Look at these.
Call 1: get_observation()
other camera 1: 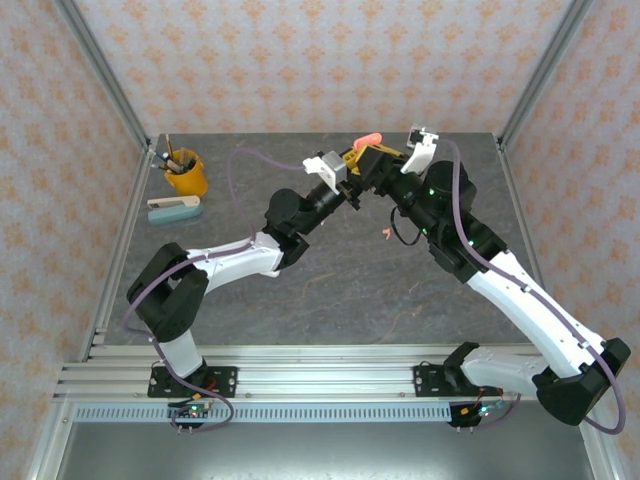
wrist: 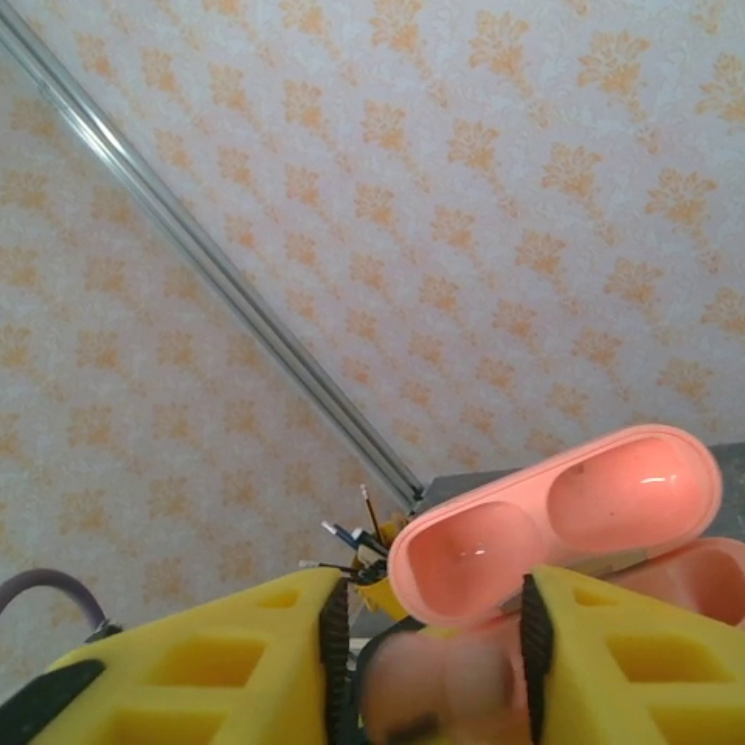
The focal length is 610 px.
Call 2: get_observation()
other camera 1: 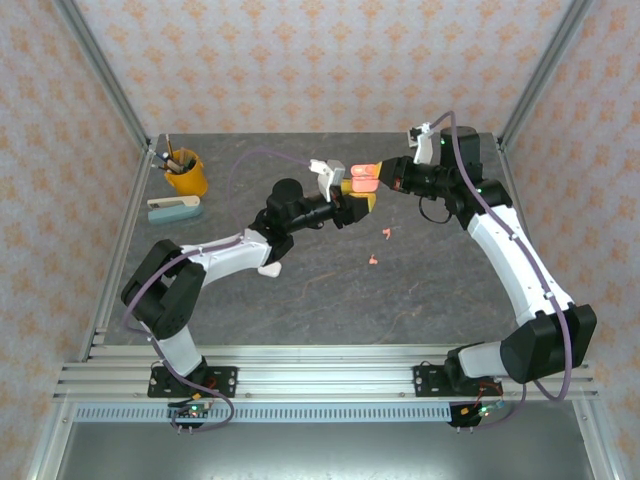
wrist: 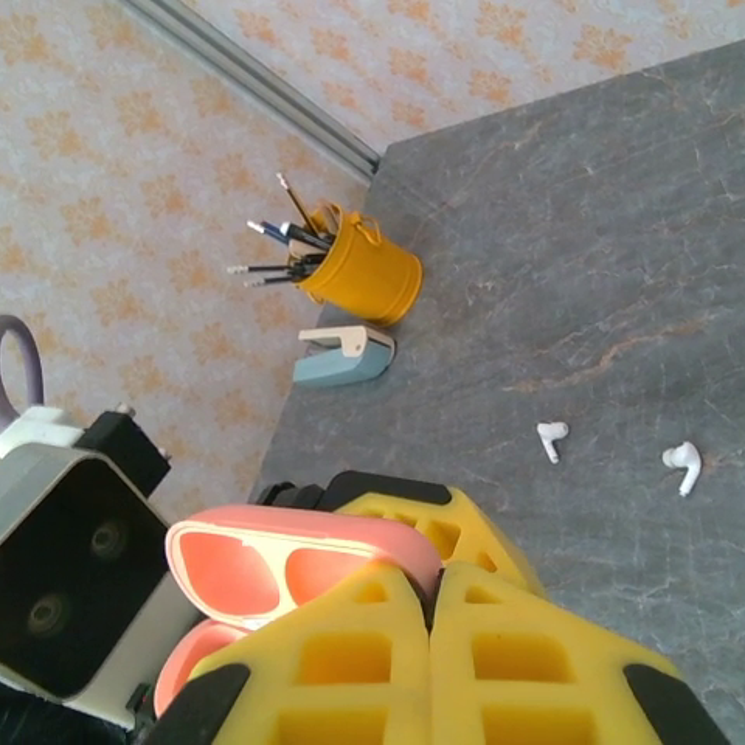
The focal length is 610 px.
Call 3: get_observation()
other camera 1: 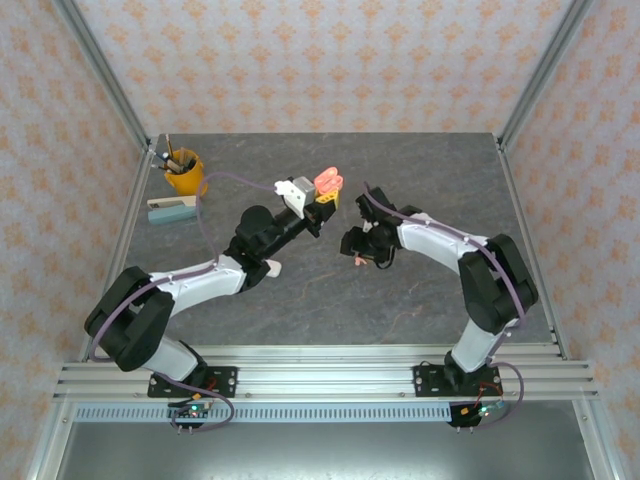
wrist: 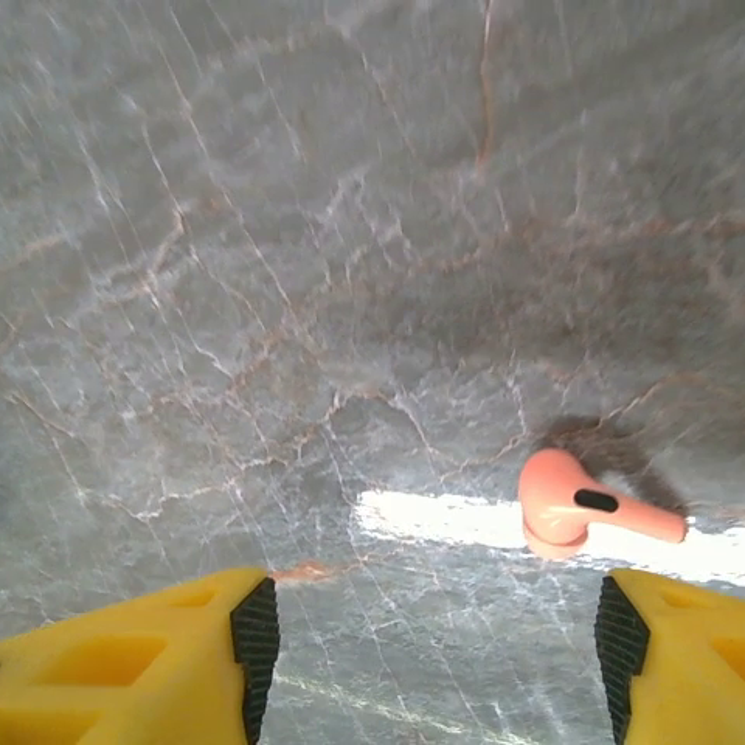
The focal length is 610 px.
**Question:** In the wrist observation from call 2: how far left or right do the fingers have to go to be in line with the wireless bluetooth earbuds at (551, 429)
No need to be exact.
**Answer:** 88 mm right

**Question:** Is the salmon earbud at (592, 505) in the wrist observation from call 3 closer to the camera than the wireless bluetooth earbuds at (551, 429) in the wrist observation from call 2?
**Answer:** Yes

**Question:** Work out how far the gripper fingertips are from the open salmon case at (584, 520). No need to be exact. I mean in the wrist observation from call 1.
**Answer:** 32 mm

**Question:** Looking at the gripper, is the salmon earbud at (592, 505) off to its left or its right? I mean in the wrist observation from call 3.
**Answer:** Right

